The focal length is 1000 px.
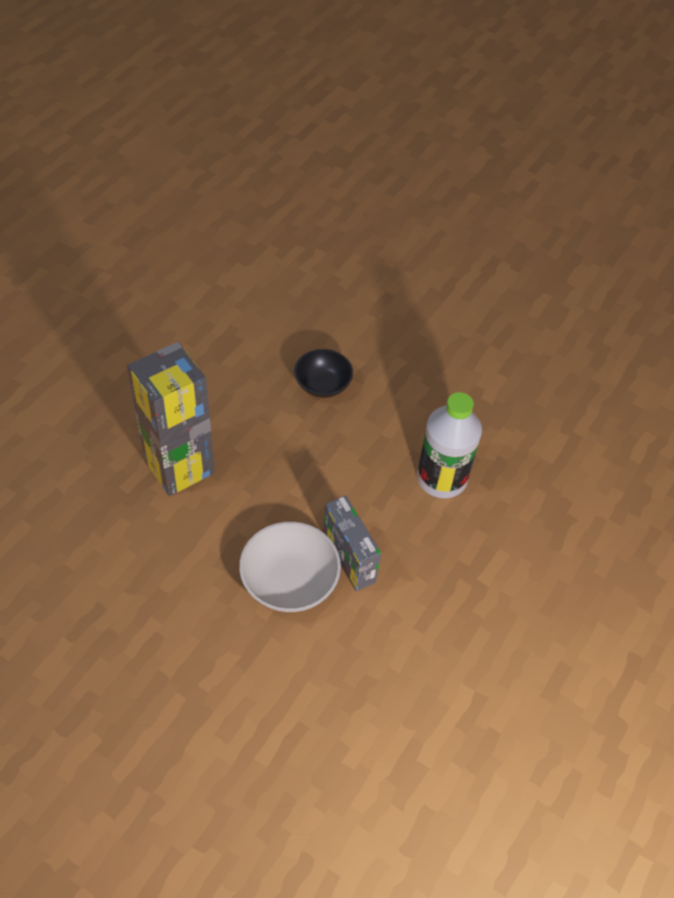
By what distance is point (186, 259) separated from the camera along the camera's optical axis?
1.49 m

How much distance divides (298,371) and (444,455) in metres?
0.26

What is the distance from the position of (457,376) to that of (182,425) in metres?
0.42

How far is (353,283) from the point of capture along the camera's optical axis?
1.48m

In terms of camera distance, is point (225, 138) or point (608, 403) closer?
point (608, 403)

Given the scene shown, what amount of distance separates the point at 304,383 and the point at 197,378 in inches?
10.37

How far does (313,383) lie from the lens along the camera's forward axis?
4.466ft

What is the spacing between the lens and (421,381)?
1.38 metres

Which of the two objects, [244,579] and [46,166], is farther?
[46,166]

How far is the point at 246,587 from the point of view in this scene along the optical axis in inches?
45.27

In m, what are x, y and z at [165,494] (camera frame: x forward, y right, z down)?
(1.253, -0.214, 0.056)

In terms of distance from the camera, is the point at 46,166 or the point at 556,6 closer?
the point at 46,166

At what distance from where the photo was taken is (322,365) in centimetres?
137.4

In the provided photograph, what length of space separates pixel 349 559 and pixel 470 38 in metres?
1.15

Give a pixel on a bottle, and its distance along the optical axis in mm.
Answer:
(449, 447), 1182 mm

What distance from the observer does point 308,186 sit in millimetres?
1596

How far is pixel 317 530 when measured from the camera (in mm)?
1198

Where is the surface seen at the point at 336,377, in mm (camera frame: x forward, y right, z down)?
(1369, -1, -98)
